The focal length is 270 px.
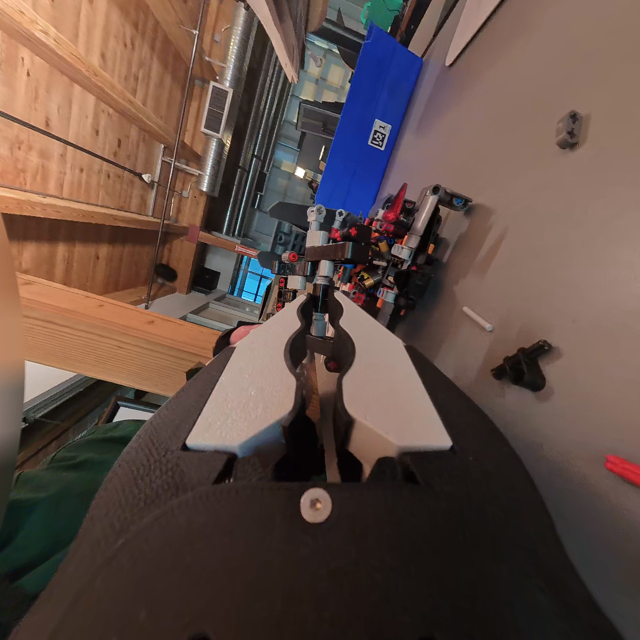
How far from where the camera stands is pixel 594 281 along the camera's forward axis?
0.296 feet

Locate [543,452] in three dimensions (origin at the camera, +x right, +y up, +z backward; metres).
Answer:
(0.074, -0.044, -0.089)

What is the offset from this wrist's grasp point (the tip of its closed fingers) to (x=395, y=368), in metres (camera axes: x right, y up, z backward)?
(0.023, -0.030, 0.067)

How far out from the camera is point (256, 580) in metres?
0.041

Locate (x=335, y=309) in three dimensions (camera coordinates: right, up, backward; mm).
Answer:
(7, 5, -120)

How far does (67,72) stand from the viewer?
7.878ft

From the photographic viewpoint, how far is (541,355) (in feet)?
0.327

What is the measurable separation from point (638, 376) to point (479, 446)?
51 mm

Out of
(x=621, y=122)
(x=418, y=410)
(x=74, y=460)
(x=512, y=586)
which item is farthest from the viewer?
(x=74, y=460)

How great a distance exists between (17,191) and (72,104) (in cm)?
105.5

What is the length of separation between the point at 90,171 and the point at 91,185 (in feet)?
0.508

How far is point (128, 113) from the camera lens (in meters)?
3.078

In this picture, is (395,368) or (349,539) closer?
(349,539)

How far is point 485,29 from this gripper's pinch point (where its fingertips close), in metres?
0.302

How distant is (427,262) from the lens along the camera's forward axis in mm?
183

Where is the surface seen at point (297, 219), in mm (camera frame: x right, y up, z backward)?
(-16, 75, -199)

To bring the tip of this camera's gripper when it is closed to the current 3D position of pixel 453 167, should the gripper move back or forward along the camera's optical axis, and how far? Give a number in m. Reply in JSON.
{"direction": "forward", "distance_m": 0.067}

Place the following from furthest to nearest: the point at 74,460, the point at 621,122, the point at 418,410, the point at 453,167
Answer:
the point at 74,460
the point at 453,167
the point at 621,122
the point at 418,410

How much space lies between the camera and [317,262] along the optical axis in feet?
0.481

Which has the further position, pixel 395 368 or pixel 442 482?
pixel 395 368

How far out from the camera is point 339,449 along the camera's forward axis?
0.861ft

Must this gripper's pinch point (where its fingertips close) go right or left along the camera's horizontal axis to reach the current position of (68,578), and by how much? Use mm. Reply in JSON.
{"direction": "left", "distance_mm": 42}

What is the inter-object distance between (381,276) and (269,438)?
145mm

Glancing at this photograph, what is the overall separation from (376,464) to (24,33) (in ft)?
11.474

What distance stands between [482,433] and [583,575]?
1.94 inches

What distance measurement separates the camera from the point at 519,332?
0.112 metres

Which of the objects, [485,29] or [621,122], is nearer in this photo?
[621,122]
